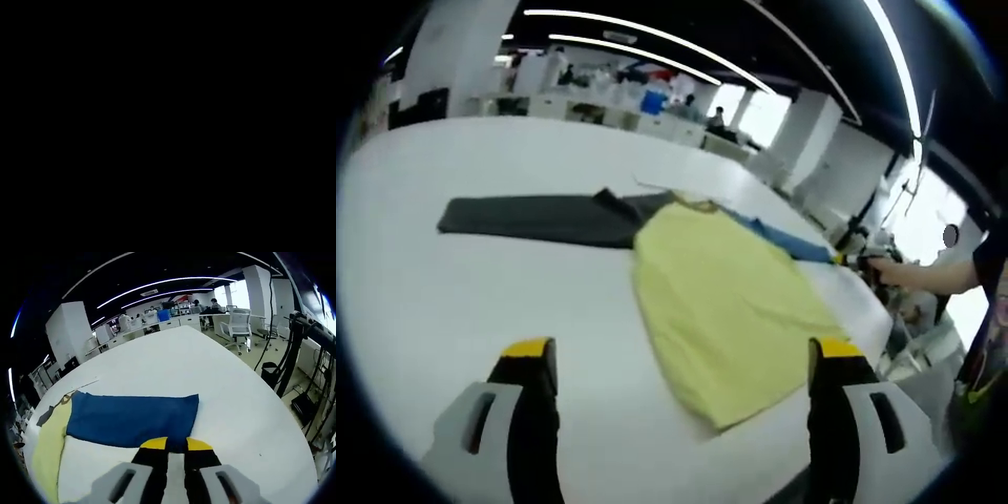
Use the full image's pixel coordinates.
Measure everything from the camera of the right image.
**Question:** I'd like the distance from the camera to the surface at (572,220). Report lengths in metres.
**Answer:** ~0.294 m

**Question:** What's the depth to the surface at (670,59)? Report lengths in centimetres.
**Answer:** ~486.0 cm

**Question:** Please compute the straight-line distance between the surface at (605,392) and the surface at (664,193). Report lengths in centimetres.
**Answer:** ~39.4 cm

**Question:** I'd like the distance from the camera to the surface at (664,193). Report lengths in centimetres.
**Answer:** ~46.3 cm

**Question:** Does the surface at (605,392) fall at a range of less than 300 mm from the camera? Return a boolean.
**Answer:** true

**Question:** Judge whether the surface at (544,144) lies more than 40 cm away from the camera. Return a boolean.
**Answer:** true

